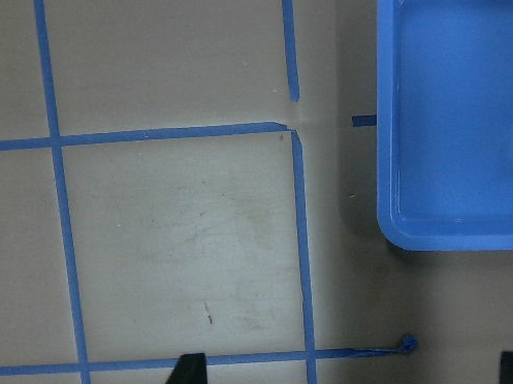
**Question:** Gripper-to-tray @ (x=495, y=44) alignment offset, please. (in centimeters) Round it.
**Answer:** right: 16; up: 16

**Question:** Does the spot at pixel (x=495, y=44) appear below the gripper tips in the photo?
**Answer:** no

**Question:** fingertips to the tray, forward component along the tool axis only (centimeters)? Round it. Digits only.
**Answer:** 32

